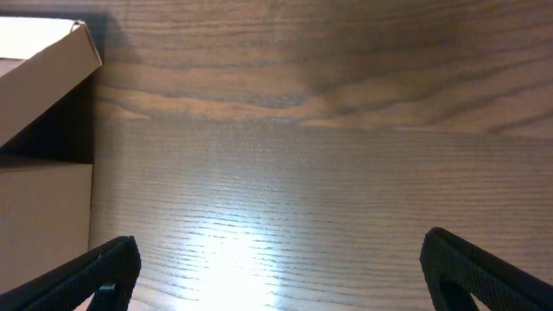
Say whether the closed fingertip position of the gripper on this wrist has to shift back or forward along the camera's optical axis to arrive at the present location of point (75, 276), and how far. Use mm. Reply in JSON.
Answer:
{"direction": "back", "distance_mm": 27}

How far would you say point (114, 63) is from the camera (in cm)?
26.2

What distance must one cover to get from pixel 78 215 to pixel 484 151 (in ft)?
1.149

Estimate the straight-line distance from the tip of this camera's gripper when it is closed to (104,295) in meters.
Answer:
0.052

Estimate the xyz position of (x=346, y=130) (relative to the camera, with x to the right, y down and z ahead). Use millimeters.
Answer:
(59, -19, 229)

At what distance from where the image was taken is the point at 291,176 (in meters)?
0.238

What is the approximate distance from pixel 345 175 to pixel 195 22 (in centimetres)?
18.6

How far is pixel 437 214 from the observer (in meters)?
0.220

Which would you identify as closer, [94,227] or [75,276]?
[75,276]

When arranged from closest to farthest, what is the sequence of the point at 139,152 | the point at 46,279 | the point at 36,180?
the point at 46,279, the point at 36,180, the point at 139,152

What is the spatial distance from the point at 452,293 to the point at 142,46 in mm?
283

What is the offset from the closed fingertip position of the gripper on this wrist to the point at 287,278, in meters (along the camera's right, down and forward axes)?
(0.012, 0.073, 0.148)

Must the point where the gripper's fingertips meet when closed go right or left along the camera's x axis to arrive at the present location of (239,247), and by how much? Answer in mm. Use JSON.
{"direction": "left", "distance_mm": 30}

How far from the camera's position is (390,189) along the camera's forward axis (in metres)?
0.225

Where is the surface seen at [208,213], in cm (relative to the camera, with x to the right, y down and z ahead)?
(-5.9, 5.4, 25.2)

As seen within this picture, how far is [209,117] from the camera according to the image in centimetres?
24.8

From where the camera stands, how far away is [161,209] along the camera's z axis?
0.260 metres

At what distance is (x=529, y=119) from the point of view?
0.207 m

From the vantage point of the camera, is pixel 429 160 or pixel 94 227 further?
pixel 94 227

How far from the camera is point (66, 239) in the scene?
247 mm

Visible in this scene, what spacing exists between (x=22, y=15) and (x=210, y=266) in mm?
307

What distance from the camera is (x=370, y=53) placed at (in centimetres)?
22.3

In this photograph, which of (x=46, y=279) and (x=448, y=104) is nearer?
(x=46, y=279)

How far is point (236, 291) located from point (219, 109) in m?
0.164

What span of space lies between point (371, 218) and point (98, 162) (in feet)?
0.842

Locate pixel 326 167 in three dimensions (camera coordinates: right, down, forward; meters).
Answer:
(0.043, 0.011, 0.233)

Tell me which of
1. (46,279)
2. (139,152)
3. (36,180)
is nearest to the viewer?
(46,279)
